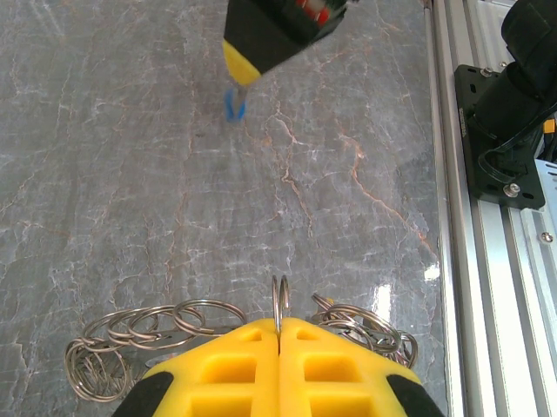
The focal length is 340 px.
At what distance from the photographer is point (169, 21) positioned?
0.406 metres

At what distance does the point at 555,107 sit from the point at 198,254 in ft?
1.079

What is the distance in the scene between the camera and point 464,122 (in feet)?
1.190

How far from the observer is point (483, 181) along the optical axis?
0.321 metres

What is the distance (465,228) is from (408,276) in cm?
7.9

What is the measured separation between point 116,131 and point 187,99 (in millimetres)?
77

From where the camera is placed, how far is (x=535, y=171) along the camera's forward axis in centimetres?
33.8

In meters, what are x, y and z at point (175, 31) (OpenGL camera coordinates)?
(-0.116, 0.208, -0.398)

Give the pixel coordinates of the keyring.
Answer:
(139,334)

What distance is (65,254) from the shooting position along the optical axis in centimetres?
24.8

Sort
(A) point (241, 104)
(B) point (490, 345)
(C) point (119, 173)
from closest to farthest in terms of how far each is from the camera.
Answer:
(B) point (490, 345), (C) point (119, 173), (A) point (241, 104)

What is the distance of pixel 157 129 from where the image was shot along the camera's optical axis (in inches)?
12.55

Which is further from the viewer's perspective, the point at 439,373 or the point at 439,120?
the point at 439,120

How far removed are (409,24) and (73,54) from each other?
1.395ft

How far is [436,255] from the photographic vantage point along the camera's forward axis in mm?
286

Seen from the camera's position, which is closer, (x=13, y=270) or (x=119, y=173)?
(x=13, y=270)

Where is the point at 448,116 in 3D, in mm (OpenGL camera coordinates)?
(193, 103, -376)

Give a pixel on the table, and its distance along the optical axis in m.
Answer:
[130, 156], 0.299 m

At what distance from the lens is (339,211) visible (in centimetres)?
29.7
